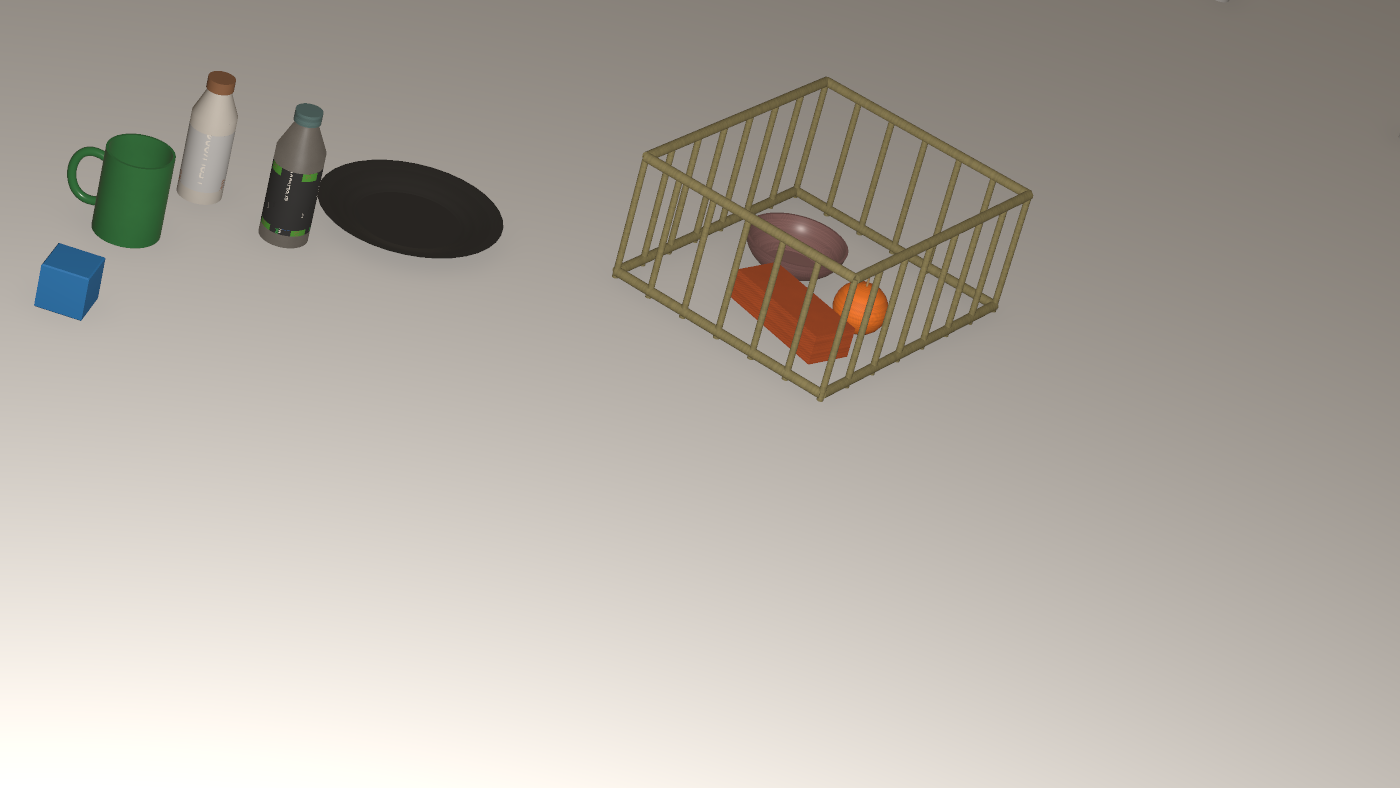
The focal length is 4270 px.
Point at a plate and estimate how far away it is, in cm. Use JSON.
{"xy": [410, 209], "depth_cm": 469.8}
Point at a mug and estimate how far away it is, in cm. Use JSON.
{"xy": [128, 189], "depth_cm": 445.9}
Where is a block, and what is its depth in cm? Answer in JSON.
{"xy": [790, 311], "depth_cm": 463.7}
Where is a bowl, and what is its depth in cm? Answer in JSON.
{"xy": [803, 232], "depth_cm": 482.9}
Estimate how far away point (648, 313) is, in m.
4.636
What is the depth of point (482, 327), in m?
4.529
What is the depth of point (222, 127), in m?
4.562
